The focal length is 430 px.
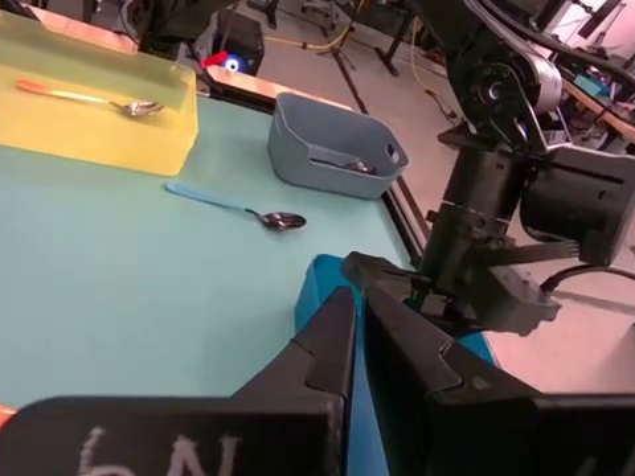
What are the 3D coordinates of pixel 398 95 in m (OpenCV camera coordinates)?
(0.762, -1.328, 3.992)

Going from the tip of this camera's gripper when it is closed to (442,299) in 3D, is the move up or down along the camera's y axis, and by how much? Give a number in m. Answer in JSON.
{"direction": "down", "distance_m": 0.031}

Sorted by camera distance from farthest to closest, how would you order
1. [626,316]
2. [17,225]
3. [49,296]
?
[626,316], [17,225], [49,296]

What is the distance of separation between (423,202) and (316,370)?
103.41 inches

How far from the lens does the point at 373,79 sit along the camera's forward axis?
13.237 feet

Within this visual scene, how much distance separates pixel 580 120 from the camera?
3322 mm

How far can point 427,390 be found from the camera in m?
0.061

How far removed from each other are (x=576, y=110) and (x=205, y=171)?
3.685 m

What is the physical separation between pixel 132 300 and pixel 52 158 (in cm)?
21.2

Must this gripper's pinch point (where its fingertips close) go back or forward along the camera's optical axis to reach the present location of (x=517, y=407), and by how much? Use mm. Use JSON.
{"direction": "back", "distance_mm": 70}

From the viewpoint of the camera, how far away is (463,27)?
0.321 m

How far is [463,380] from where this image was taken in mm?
61

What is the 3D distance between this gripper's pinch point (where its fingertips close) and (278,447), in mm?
74

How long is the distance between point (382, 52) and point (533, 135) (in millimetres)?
4991

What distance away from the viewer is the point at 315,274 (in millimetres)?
435

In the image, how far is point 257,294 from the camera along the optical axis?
1.455 feet

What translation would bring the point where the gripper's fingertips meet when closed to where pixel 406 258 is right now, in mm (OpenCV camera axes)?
(111, 11, 487)

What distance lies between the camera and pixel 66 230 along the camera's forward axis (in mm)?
410

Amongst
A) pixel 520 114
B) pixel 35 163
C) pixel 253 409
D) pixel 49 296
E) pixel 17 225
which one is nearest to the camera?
pixel 253 409

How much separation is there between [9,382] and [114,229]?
0.571 ft

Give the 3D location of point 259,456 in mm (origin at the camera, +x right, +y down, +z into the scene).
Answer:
(-5, 19, 37)

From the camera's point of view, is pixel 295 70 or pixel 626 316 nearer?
pixel 626 316

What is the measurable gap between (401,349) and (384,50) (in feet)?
17.190

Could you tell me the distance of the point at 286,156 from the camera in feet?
1.937

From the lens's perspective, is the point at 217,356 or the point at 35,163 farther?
the point at 35,163

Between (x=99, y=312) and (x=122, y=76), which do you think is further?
(x=122, y=76)

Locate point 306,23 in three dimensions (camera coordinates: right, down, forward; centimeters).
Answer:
(-11.7, -228.8, 455.0)
